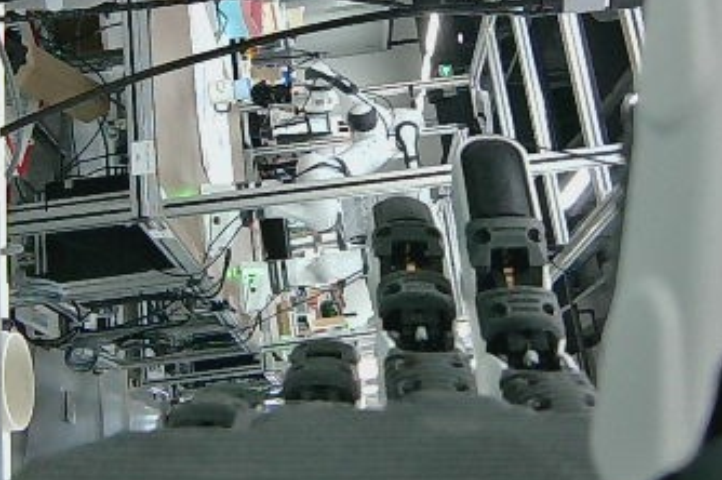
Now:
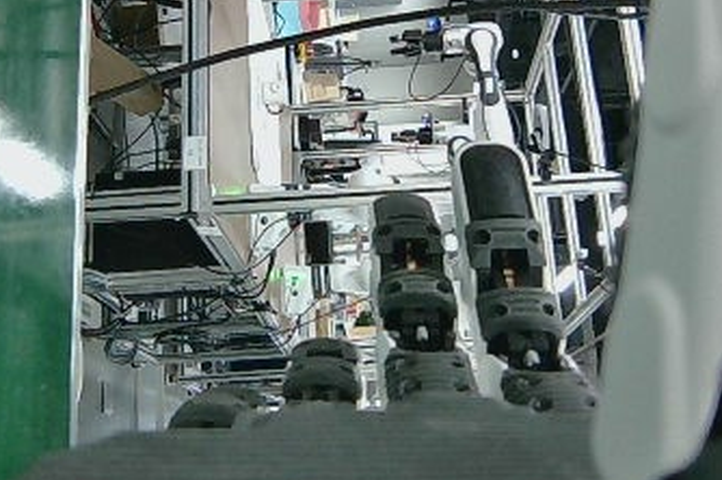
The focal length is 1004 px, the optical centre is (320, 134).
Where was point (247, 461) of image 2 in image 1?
on the gripper
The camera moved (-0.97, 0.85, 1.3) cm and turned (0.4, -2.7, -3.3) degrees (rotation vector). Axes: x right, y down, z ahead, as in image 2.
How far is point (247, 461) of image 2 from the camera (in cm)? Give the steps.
In image 1: it moves with the camera, so can't triangulate
Depth ≈ 9.4 cm
